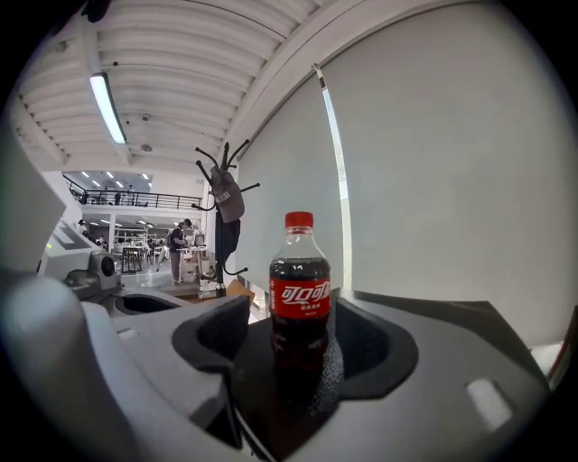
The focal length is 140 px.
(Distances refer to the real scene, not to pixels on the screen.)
Let me check the distance from the spot at pixel (172, 191) to the spot at pixel (268, 192).
738 centimeters
What is the Euclidean distance between the spot at pixel (186, 288) and the spot at pixel (244, 219)?
211 centimeters
Looking at this photo, would you say the spot at pixel (206, 291) is nearer to the camera than the spot at pixel (395, 192)? True or false?
false
ok so the spot at pixel (186, 288) and the spot at pixel (268, 192), which one is further away from the camera in this shot
the spot at pixel (186, 288)
Estimate the depth separation of the spot at pixel (232, 264) relative to the spot at pixel (244, 219).
25 centimeters
